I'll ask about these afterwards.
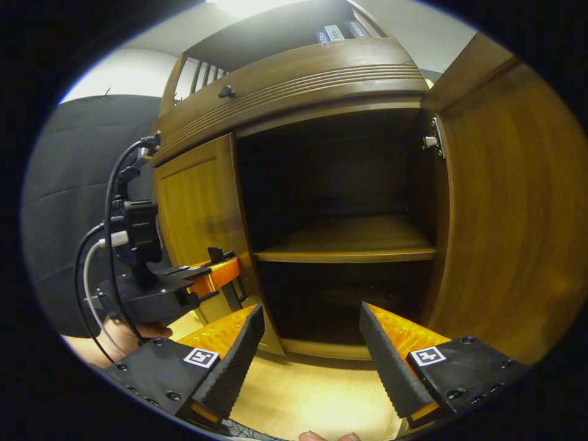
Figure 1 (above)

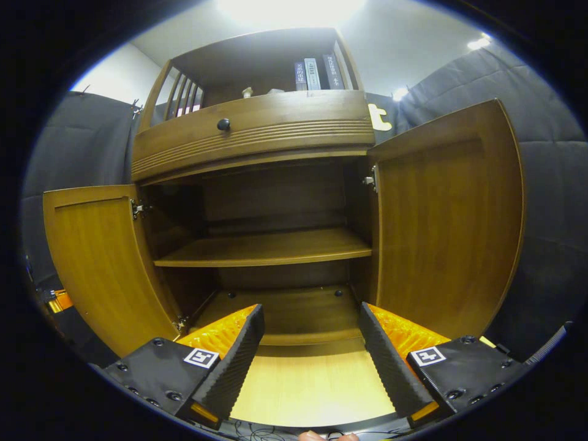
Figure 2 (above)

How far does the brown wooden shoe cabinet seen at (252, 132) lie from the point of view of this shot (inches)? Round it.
7 inches
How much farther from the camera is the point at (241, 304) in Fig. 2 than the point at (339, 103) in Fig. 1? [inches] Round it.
9 inches
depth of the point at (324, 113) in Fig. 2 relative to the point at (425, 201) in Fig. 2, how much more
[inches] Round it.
2 inches
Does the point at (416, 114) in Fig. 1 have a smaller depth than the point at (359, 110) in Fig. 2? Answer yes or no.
yes
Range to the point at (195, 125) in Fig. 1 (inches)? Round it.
6 inches
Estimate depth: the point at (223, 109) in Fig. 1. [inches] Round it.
5 inches
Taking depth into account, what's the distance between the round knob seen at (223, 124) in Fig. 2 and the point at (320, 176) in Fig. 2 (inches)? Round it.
9 inches
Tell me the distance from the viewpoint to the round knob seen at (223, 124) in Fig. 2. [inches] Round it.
6 inches
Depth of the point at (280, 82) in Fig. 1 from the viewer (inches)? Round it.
4 inches
